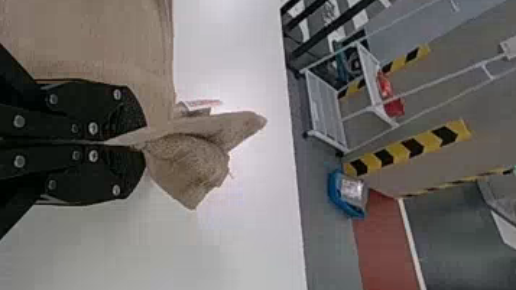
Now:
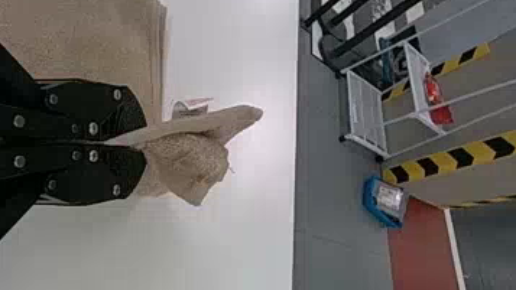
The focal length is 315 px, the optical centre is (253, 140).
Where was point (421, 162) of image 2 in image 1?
[378, 154]
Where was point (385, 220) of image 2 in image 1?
[349, 210]
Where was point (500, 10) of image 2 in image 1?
[436, 14]
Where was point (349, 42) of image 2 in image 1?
[305, 44]
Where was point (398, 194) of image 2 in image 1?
[359, 185]
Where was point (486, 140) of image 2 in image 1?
[433, 130]
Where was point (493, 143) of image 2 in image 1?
[439, 132]
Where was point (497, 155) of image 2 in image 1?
[443, 142]
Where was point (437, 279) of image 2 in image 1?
[397, 263]
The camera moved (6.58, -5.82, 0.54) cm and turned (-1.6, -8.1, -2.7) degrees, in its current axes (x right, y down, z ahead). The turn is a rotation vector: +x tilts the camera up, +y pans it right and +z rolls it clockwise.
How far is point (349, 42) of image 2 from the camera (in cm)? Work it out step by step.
Same point in image 1: (305, 44)
Lens distortion: small
Corrected for the turn = (305, 44) rotated by (1.6, 8.1, 2.7) degrees = (358, 34)
Shift in x = 358 − 349 = 9 px, too small to triangulate
Depth by eye ≈ 217.0 cm
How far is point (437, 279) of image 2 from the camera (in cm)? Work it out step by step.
Same point in image 1: (397, 263)
Lens distortion: small
Corrected for the turn = (397, 263) rotated by (1.6, 8.1, 2.7) degrees = (446, 270)
Shift in x = 446 − 437 = 9 px, too small to triangulate
Depth by eye ≈ 219.8 cm
